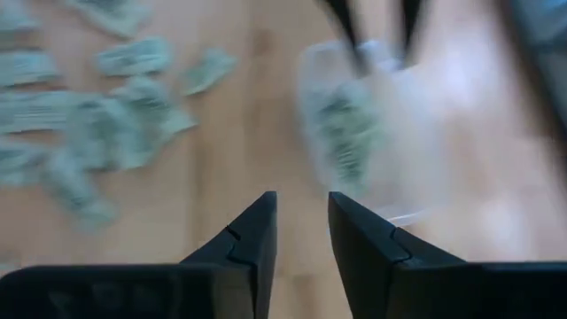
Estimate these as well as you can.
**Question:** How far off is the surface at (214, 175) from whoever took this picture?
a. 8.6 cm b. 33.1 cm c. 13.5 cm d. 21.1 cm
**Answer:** d

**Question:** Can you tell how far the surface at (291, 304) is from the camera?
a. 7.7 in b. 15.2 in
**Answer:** a

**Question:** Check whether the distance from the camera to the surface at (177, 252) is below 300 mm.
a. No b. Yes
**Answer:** b

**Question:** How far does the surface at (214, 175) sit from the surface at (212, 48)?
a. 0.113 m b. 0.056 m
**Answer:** a

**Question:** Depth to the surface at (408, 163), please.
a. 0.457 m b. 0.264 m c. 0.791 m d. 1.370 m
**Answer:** b

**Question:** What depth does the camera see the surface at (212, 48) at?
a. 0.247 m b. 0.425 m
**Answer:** a

